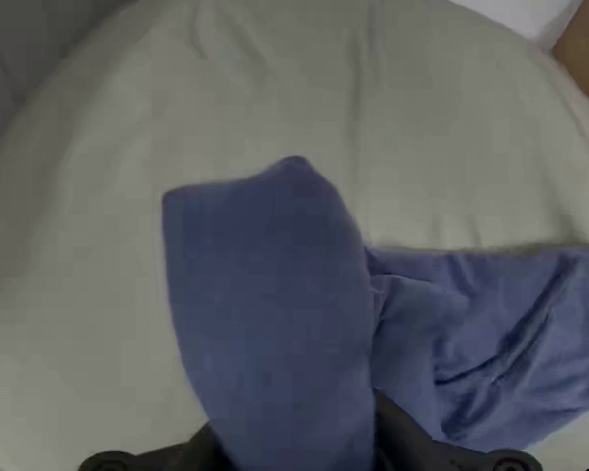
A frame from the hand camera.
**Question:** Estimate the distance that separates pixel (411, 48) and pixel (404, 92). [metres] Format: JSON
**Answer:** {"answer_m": 0.145}

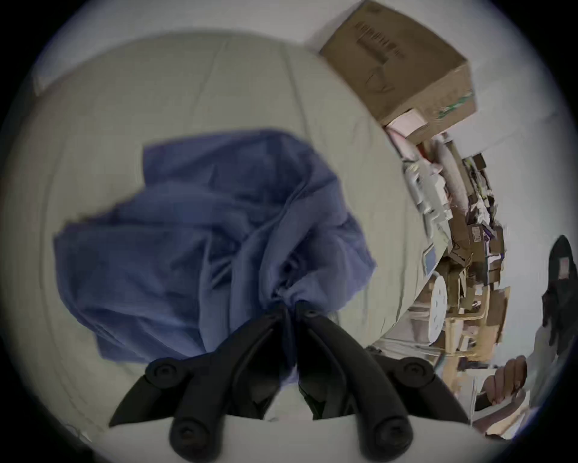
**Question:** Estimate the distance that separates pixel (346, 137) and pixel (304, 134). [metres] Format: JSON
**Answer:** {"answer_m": 0.138}

